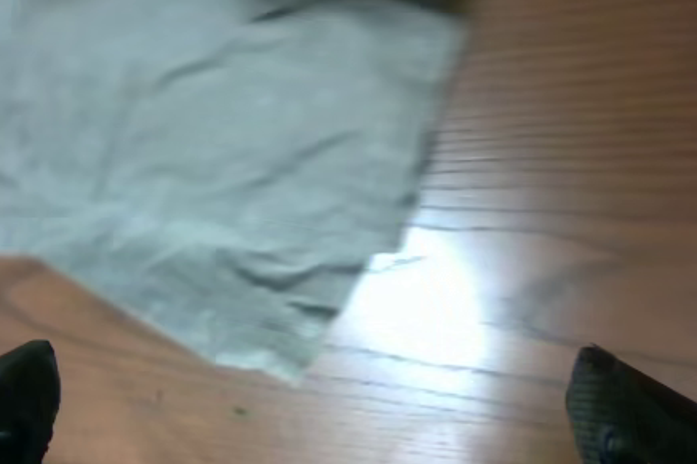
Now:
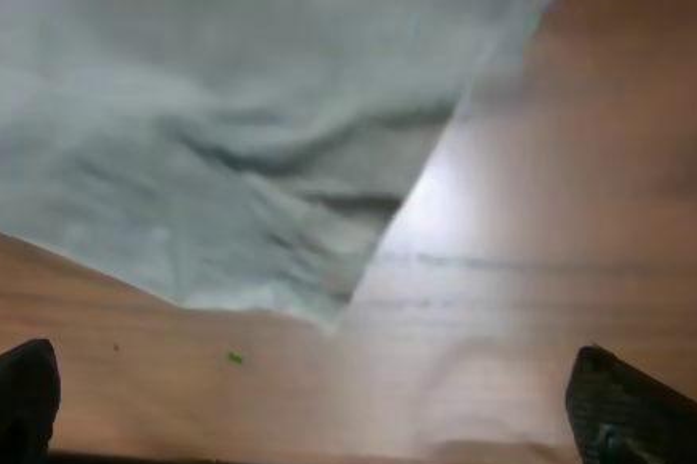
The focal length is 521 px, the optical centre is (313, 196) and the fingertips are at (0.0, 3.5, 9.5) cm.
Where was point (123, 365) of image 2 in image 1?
[162, 409]
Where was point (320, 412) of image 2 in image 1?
[294, 459]
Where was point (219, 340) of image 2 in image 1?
[232, 395]
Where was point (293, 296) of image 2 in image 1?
[277, 361]
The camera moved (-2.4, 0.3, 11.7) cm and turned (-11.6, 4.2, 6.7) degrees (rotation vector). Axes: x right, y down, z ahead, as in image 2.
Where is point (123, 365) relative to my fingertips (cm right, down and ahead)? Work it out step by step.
Same point in image 1: (162, 409)
Lens distortion: small
With the camera's turn undone = (162, 409) rotated by (11.6, -4.2, -6.7) degrees = (150, 315)
Shift in y = 315 - 365 = -50 px
Pixels from centre = 315 - 196 = 119 px
Depth = (focal length × move down - pixels from centre × move ahead) / shift = (521 × 0.3 - 119 × 11.7) / (-50) = (156.3 - 1392.3) / (-50) = -1236 / (-50) = 24.7 cm
Right of the camera = (x - centre x) × depth / focal length = (123 - 313) × 24.7 / 521 = -9.0 cm
Down from the camera = (y - centre y) × depth / focal length = (365 - 196) × 24.7 / 521 = 8.0 cm
Offset = (right, down, depth) - fingertips = (-9.0, 8.0, 24.7) - (0.0, 3.5, 9.5) = (-9.0, 4.5, 15.2) cm
Is that point where the fingertips would close? no
